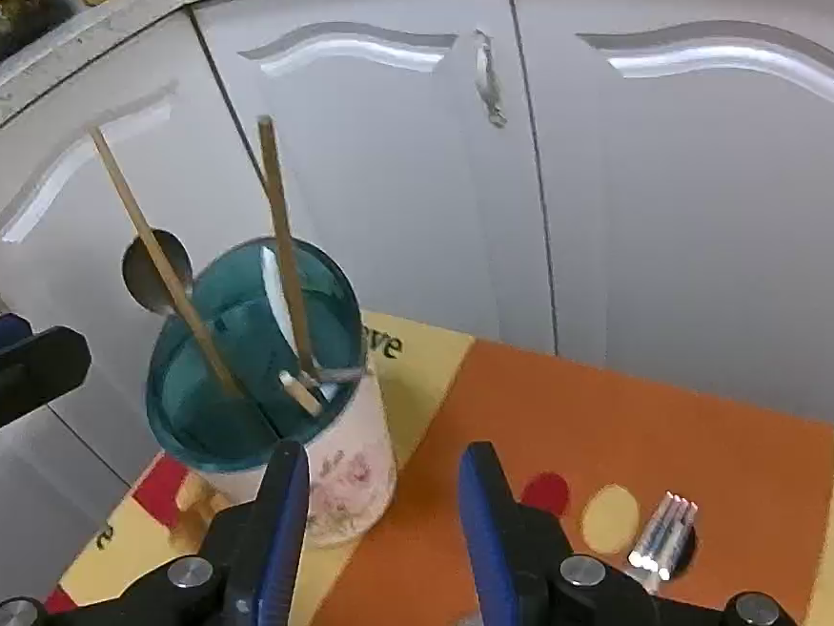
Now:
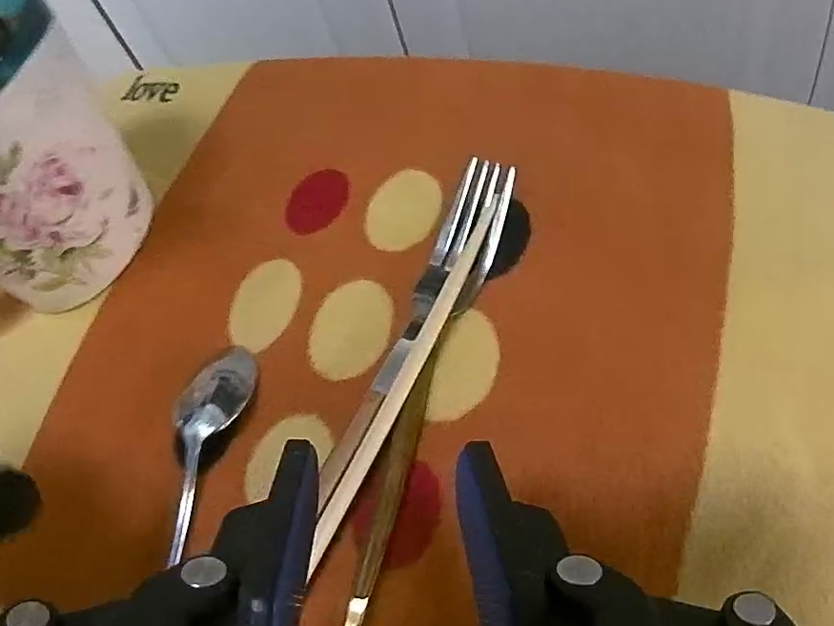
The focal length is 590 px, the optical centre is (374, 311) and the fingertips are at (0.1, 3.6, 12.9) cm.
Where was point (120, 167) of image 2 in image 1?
[388, 448]
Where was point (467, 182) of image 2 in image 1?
[661, 511]
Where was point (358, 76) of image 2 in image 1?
[568, 381]
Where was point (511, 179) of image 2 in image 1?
[691, 512]
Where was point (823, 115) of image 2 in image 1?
out of view
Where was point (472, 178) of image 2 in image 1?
[665, 509]
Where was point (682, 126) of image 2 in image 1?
[802, 459]
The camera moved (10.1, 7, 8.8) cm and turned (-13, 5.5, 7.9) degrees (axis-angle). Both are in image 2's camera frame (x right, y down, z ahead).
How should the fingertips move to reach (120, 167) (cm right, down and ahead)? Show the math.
In image 1: (388, 448)
Lens distortion: too large to triangulate
Depth by eye ≈ 25.5 cm
Right of the camera ≈ -12.0 cm
Down from the camera ≈ -6.8 cm
Offset = (right, down, depth) − fingertips = (-12.0, -6.8, 25.5) − (0.1, 3.6, 12.9) = (-12.1, -10.4, 12.6) cm
Between the fingers? no
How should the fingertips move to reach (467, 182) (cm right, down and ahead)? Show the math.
In image 1: (661, 511)
Lens distortion: too large to triangulate
Depth by eye ≈ 22.1 cm
Right of the camera = (x − centre x) × depth / focal length = (467 − 374) × 22.1 / 590 = 3.5 cm
Down from the camera = (y − centre y) × depth / focal length = (182 − 311) × 22.1 / 590 = -4.8 cm
Offset = (right, down, depth) − fingertips = (3.5, -4.8, 22.1) − (0.1, 3.6, 12.9) = (3.4, -8.4, 9.2) cm
Between the fingers? no
